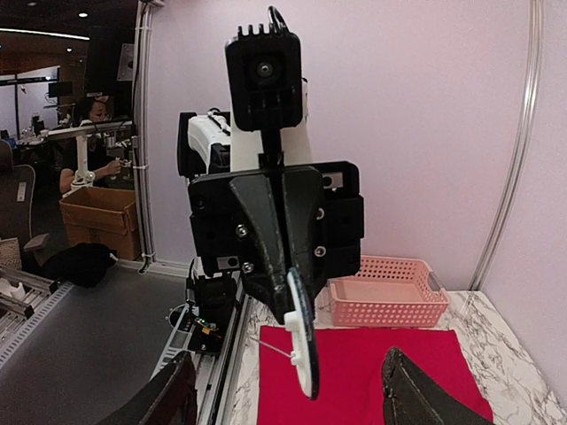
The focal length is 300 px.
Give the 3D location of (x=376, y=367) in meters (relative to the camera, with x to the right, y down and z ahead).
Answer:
(0.185, 0.315, 0.535)

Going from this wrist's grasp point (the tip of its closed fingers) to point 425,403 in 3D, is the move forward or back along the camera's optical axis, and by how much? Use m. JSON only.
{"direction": "back", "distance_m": 0.035}

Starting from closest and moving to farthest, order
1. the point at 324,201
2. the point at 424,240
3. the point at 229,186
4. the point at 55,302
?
the point at 229,186 → the point at 324,201 → the point at 55,302 → the point at 424,240

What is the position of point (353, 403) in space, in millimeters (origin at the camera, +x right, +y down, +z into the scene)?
(121, 342, 455)

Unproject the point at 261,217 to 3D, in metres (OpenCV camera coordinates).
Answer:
(-0.010, 0.003, 0.125)

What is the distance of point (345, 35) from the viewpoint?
2.005ft

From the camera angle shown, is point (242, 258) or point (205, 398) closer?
point (242, 258)

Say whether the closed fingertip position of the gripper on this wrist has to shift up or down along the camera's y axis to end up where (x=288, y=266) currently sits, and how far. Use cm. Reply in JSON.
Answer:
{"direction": "up", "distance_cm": 3.3}

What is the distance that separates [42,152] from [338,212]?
163.59 inches

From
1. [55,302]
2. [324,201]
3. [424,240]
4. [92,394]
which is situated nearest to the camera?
[324,201]

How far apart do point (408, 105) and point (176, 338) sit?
2.483ft

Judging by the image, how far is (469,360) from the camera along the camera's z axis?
54.0 centimetres

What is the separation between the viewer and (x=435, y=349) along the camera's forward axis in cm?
58.1

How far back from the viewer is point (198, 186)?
6.23 inches

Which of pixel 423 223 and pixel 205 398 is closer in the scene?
pixel 205 398

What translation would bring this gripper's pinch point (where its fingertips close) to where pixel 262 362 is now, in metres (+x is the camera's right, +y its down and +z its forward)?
(-0.044, 0.241, 0.443)

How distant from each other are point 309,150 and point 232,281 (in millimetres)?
458

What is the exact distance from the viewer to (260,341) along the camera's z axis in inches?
23.28

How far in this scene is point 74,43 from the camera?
3234 millimetres

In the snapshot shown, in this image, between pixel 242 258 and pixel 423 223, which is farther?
pixel 423 223

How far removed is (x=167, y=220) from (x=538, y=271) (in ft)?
3.286

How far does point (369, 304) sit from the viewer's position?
62.1 cm

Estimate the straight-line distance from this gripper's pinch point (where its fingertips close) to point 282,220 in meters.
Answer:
0.060

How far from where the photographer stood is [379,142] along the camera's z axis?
2.308ft

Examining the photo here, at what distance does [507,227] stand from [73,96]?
4.854 meters

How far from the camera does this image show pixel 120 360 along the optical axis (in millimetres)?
496

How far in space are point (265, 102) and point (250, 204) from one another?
50mm
